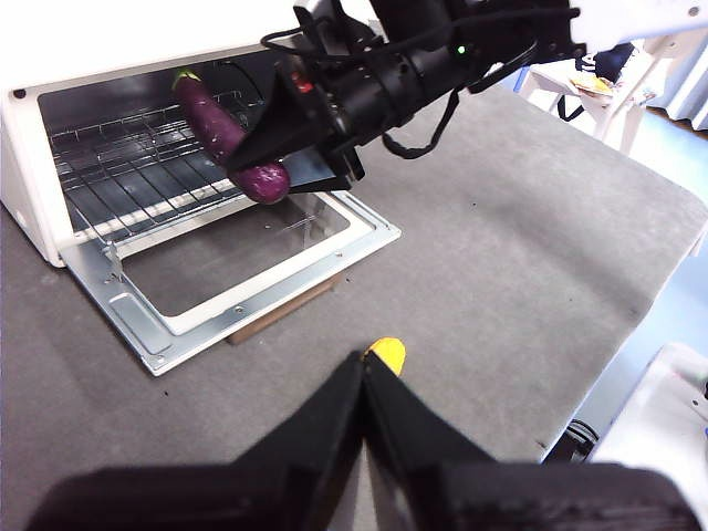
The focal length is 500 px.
Of the pair the long glossy purple eggplant near x=226, y=139 and the spot at pixel x=558, y=407, the one farther out is the spot at pixel x=558, y=407.
The vector from the cream-white toaster oven near x=34, y=166 to the spot at pixel x=558, y=407 has a length of 49.4 centimeters.
Between the long glossy purple eggplant near x=226, y=139 and the dark grey felt table near x=499, y=243, the distance is 37.5 centimeters.
The distance between the lens and the dark grey felt table near x=499, y=243 is 64.5 centimeters.
Measured from the camera, the cream-white toaster oven near x=34, y=166 is 38.1 centimeters away.
The spot at pixel x=108, y=191 lies at a distance from the spot at pixel x=89, y=147 of about 7.6 centimeters.
Of the spot at pixel x=83, y=100 and the spot at pixel x=44, y=251, the one farther from the camera is the spot at pixel x=83, y=100.
The straight-line distance between the spot at pixel x=44, y=251 and the spot at pixel x=81, y=175 is 12.8 centimeters.
